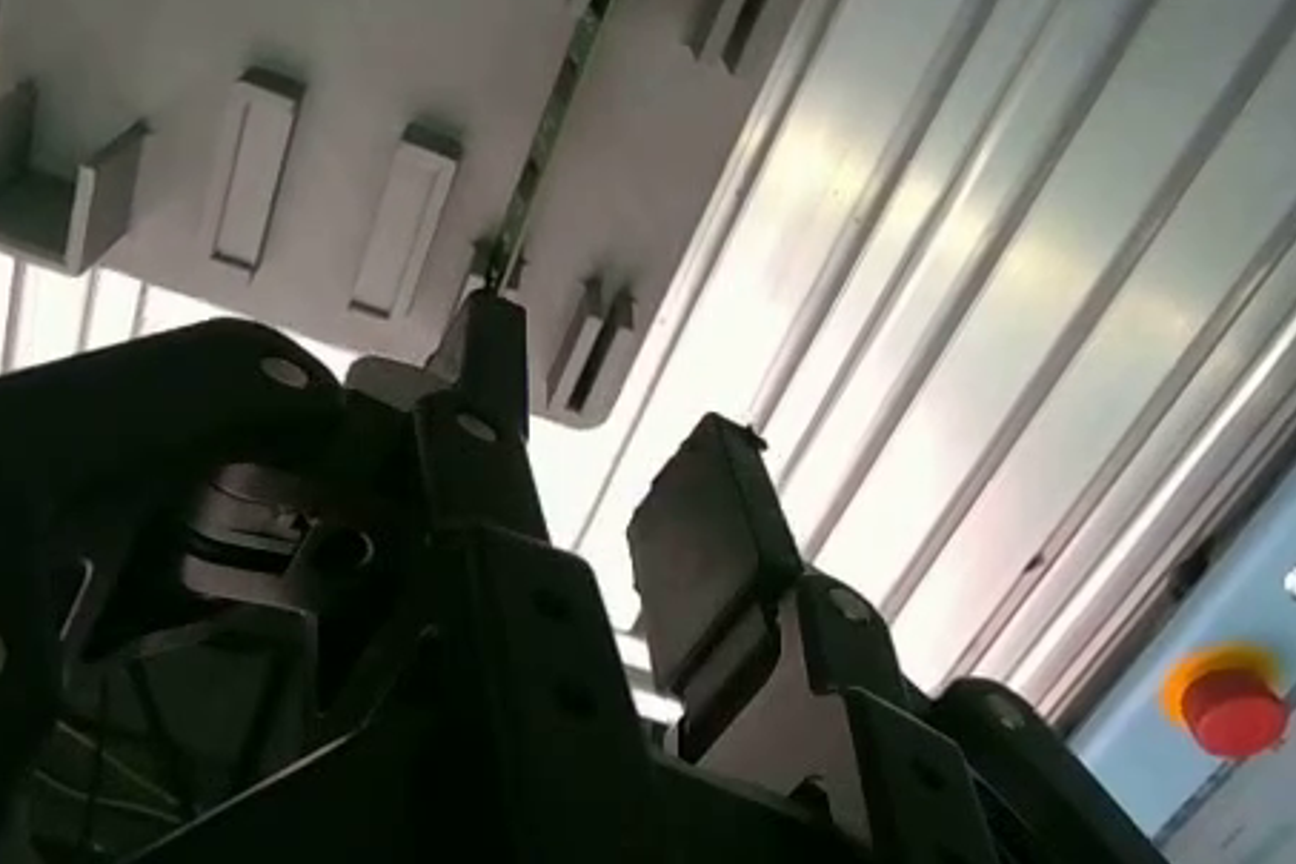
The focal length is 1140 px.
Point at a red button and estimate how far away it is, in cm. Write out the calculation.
Location: (1237, 716)
Edge pixels: (1235, 670), (1235, 756)
Size in the image = 756 − 670 = 86 px
Real size ≈ 2.9 cm
Depth = focal length × real size / size in the image = 1140 × 2.9 / 86 = 38.4 cm
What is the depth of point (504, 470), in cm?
11.5
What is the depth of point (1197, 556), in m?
0.387
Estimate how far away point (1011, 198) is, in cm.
33.3
